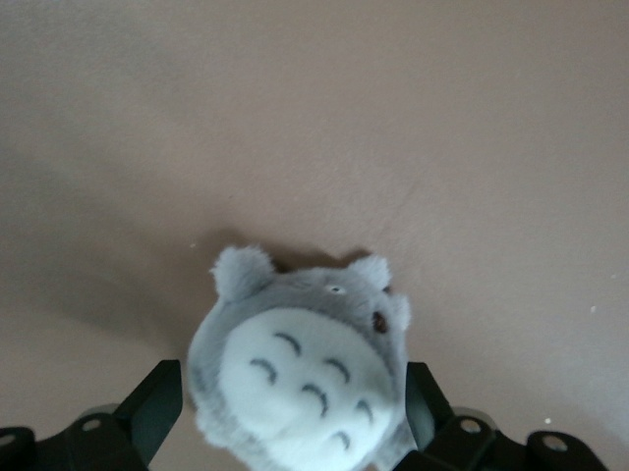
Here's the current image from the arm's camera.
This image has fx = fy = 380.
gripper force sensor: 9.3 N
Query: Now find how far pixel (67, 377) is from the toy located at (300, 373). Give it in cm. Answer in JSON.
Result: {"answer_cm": 11.3}
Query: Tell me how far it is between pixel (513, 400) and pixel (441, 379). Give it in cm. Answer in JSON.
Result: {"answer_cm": 6.2}
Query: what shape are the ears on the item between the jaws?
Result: They're small and rounded.
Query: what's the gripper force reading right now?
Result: The gripper force sensor reads 9.3 N.
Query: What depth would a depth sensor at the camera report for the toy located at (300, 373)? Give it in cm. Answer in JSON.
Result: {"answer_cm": 14.7}
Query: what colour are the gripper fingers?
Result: black
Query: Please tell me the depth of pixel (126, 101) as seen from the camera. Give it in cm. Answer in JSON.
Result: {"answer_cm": 15.3}
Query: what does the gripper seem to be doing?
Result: grasping a plush toy
